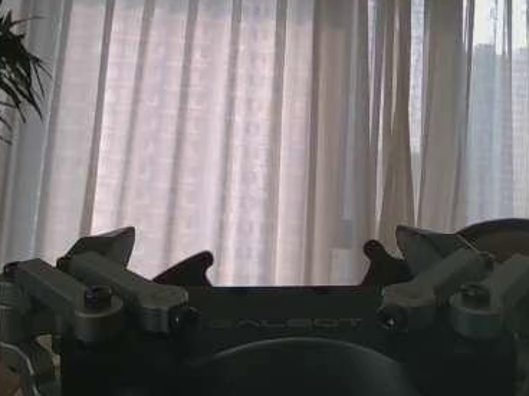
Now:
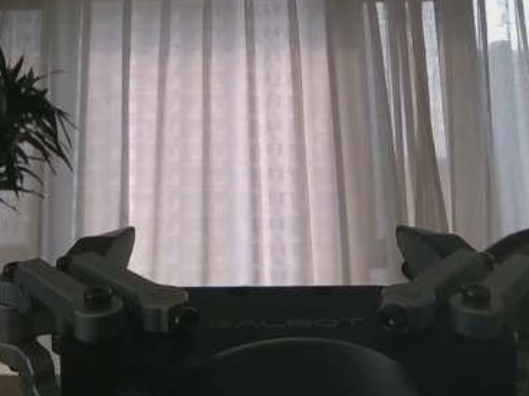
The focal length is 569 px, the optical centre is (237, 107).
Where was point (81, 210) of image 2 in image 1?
[49, 168]
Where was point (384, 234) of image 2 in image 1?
[351, 215]
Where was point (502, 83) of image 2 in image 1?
[482, 78]
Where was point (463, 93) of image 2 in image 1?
[443, 84]
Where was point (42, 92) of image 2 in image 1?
[19, 37]
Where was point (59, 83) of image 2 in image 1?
[38, 30]
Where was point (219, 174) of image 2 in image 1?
[192, 140]
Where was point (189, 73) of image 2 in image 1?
[171, 36]
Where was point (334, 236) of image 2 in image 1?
[301, 212]
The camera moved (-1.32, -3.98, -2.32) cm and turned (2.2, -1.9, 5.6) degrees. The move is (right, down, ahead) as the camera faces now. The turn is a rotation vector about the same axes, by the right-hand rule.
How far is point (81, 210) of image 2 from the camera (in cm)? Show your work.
Same point in image 1: (49, 168)
Lens distortion: small
With the camera's turn undone = (49, 168) rotated by (-2.2, 1.9, -5.6) degrees = (77, 207)
Shift in x = 77 - 81 = -4 px, too small to triangulate
Depth: about 247.4 cm
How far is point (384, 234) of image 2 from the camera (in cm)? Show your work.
Same point in image 1: (351, 215)
Lens distortion: small
With the camera's turn undone = (351, 215) rotated by (-2.2, 1.9, -5.6) degrees = (383, 226)
Shift in y = 226 - 234 = -8 px, too small to triangulate
Depth: about 241.5 cm
